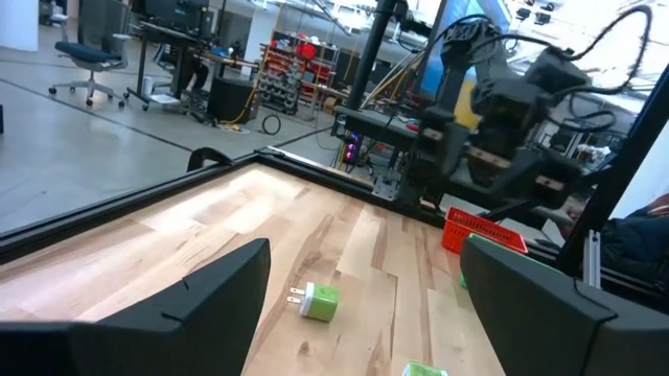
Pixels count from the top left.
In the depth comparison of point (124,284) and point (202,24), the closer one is point (124,284).
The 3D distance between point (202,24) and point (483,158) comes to 412.6 cm.
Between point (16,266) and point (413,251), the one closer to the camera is point (16,266).
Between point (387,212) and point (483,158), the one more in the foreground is point (483,158).
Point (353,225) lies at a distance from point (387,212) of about 13.9 cm.
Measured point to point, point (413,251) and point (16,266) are 51.2 cm apart.
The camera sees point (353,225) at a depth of 62.2 cm.
